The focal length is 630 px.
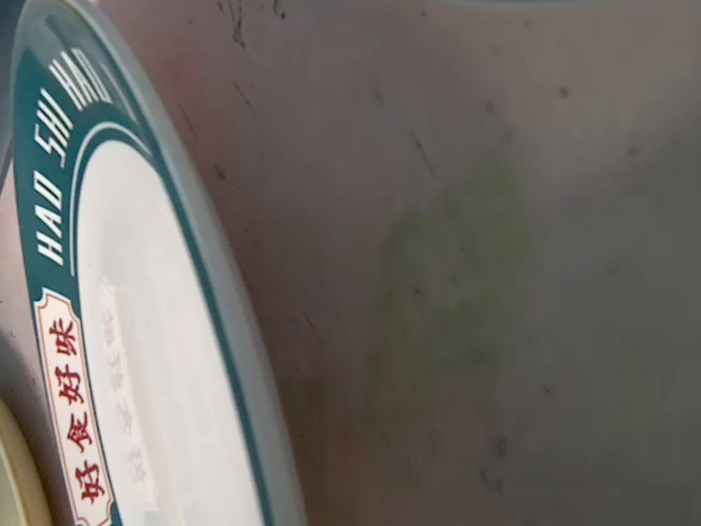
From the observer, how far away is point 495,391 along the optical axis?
104 millimetres

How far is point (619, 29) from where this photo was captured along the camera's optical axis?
84 mm

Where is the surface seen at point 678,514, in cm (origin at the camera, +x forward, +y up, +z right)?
(8.7, -3.1, 4.3)

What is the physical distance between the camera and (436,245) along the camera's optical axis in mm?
108

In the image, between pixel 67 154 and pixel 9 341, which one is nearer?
pixel 67 154

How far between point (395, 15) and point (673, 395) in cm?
6.9

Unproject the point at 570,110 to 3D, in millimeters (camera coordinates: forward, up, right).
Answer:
(90, 20, 30)

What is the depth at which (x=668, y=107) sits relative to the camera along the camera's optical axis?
8.2cm

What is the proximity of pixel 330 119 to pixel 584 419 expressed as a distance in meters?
0.066

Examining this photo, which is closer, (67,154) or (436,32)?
(436,32)

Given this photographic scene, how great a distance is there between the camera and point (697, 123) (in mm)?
80

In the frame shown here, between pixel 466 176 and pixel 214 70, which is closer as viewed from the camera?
pixel 466 176

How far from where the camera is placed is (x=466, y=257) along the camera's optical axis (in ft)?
0.343

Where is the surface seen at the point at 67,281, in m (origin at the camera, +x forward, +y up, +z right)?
(0.187, -0.005, -0.088)

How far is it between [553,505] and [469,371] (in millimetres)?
22

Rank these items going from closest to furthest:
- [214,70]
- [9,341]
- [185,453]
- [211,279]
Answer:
[211,279], [214,70], [185,453], [9,341]

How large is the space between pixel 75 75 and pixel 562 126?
108mm

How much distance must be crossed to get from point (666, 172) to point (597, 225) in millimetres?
11

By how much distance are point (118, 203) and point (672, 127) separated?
0.125 m

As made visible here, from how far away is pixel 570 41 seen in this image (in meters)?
0.089

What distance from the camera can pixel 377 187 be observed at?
116 mm

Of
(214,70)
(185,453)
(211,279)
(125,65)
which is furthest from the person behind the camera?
(185,453)

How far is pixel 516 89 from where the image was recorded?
0.095 m
